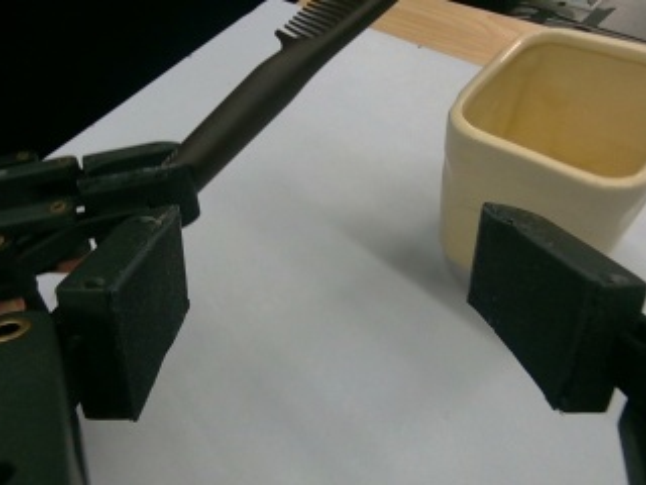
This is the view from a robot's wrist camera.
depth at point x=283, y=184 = 0.334 metres
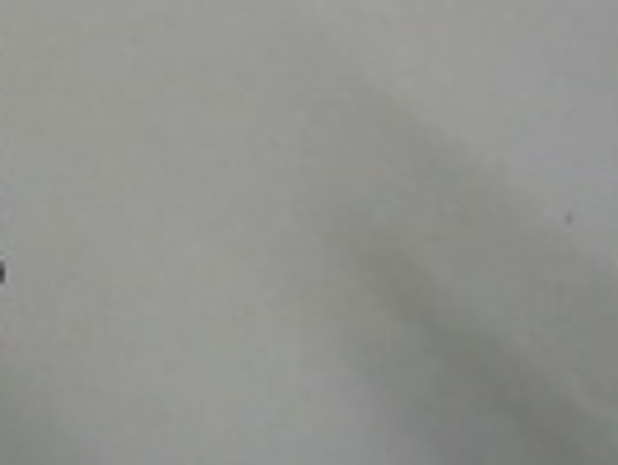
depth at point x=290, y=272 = 0.170 metres
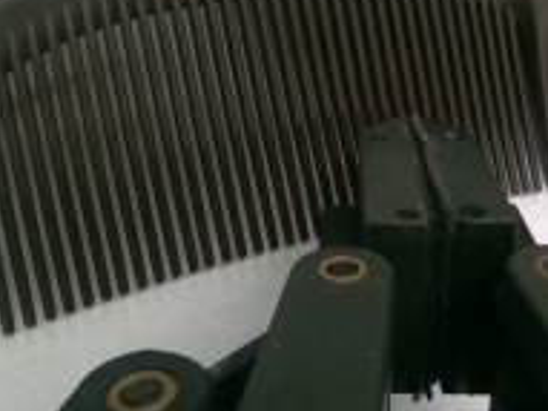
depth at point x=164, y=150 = 0.096 metres
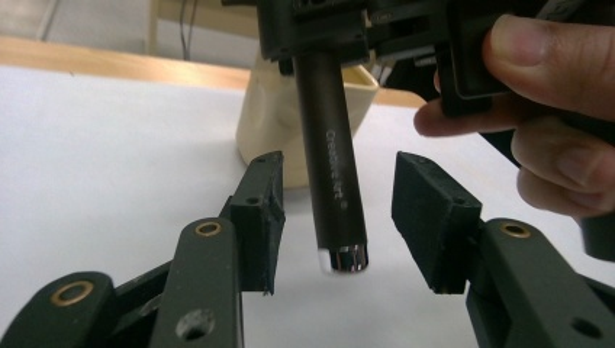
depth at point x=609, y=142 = 0.109 metres
